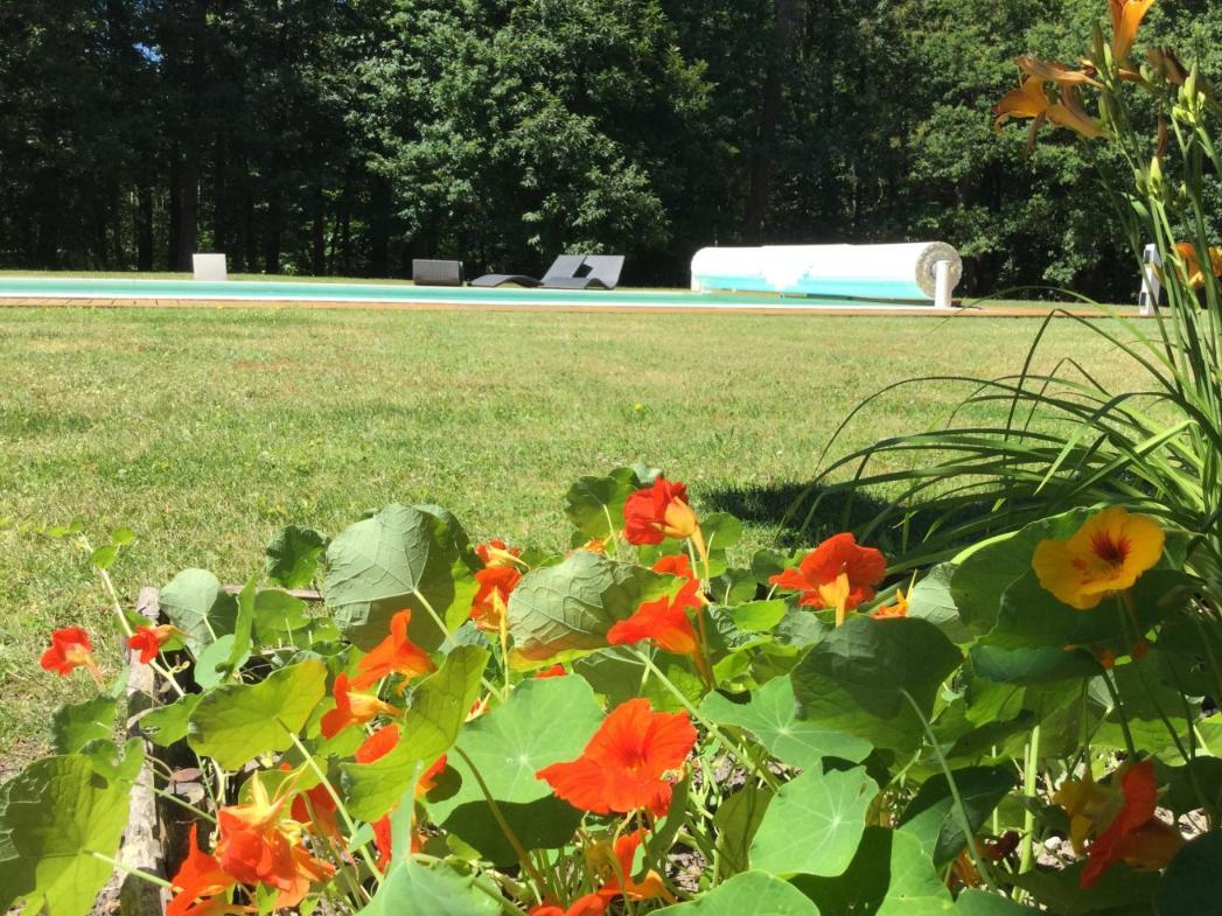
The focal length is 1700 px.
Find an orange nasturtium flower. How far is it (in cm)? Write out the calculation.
Pixel: (625, 762)
Edges: (561, 798), (691, 724)
Span in pixels = sqrt((691 - 561)^2 + (798 - 724)^2) = 150 px
True span: about 6.2 cm
Depth = focal length * true span / span in pixels = 1700 * 6.2 / 150 = 70.3 cm
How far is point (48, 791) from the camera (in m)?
0.718
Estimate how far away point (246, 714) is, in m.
0.747
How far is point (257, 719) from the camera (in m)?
0.750
